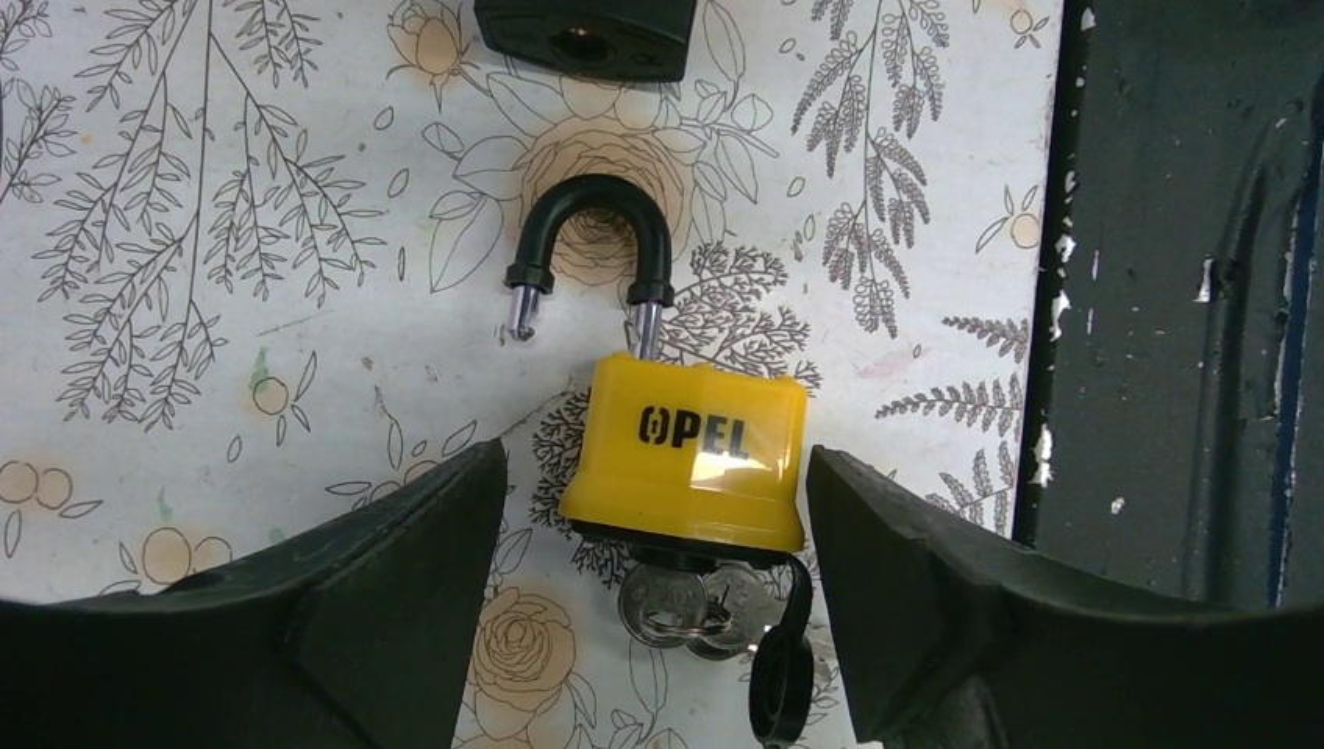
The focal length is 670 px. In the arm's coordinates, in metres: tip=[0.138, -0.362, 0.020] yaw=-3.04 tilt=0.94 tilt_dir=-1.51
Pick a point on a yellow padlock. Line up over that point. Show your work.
Yellow padlock: pixel (687, 453)
Where the gripper would land: (655, 465)
Gap right in the picture: about 0.005 m
Gap up in the picture: about 0.003 m
Picture right, in the arm's axes = (cos(yaw), sin(yaw)) = (cos(-3.04), sin(-3.04)) = (-0.995, -0.101)
Picture up, in the arm's axes = (-sin(yaw), cos(yaw)) = (0.101, -0.995)
Move = gap right * picture right + gap up * picture up = 0.005 * (-0.995, -0.101) + 0.003 * (0.101, -0.995) = (-0.005, -0.003) m
Goal = tip + move = (0.138, -0.362) + (-0.005, -0.003) = (0.133, -0.365) m
Distance to move = sqrt((-0.005)^2 + (-0.003)^2) = 0.006 m
Lined up to begin with (within 0.02 m)? 0.006 < 0.02, so yes
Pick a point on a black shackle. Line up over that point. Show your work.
Black shackle: pixel (595, 186)
Where the gripper would land: (655, 465)
Gap right in the picture: about -0.013 m
Gap up in the picture: about 0.061 m
Picture right, in the arm's axes = (cos(yaw), sin(yaw)) = (cos(-3.04), sin(-3.04)) = (-0.995, -0.101)
Picture up, in the arm's axes = (-sin(yaw), cos(yaw)) = (0.101, -0.995)
Move = gap right * picture right + gap up * picture up = -0.013 * (-0.995, -0.101) + 0.061 * (0.101, -0.995) = (0.019, -0.059) m
Goal = tip + move = (0.138, -0.362) + (0.019, -0.059) = (0.157, -0.421) m
Distance to move = sqrt(0.019^2 + (-0.059)^2) = 0.062 m
Lined up to begin with (within 0.02 m)? 0.062 >= 0.02, so no
